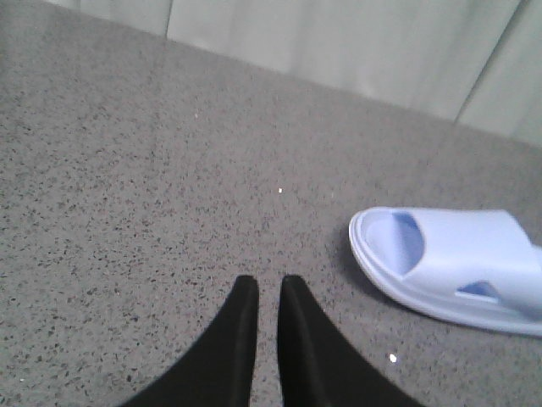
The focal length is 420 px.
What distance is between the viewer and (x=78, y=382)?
0.21m

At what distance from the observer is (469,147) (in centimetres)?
56.2

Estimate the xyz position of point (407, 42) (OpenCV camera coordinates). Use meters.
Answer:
(0.182, -0.192, 0.563)

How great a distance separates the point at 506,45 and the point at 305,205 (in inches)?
15.54

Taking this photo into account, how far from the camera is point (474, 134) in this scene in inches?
23.84

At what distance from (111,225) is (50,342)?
89 millimetres

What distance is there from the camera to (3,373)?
199 mm

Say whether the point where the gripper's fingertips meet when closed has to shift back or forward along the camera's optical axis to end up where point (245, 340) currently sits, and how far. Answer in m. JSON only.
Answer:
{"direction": "back", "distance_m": 0.036}

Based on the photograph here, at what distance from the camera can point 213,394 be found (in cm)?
6.3

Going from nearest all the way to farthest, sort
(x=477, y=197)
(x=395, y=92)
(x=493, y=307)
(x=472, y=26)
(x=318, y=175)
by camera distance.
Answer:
1. (x=493, y=307)
2. (x=318, y=175)
3. (x=477, y=197)
4. (x=472, y=26)
5. (x=395, y=92)

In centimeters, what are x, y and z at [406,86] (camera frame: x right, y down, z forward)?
(19.3, -14.2, 59.8)

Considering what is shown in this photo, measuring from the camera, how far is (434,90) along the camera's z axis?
59.8 cm

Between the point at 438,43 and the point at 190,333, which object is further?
the point at 438,43

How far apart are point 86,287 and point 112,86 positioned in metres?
0.25

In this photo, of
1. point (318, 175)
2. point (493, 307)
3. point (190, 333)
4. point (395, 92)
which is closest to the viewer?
point (190, 333)

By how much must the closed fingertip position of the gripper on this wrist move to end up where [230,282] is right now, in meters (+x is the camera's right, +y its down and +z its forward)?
(-0.027, 0.031, 0.161)

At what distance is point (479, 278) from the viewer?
11.14 inches

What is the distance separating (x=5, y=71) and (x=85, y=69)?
7.3cm

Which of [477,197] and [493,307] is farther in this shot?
[477,197]

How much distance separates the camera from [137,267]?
0.27 metres

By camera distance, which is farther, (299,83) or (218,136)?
(299,83)

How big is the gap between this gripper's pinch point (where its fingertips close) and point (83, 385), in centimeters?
14.3

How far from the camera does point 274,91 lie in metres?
0.53

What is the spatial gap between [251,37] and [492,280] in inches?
16.82

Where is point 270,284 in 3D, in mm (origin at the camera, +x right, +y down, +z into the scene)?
(-1, 67, 286)

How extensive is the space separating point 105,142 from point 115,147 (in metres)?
0.01

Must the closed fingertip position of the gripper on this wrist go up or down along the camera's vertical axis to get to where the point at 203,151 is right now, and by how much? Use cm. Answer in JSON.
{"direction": "up", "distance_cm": 6.6}
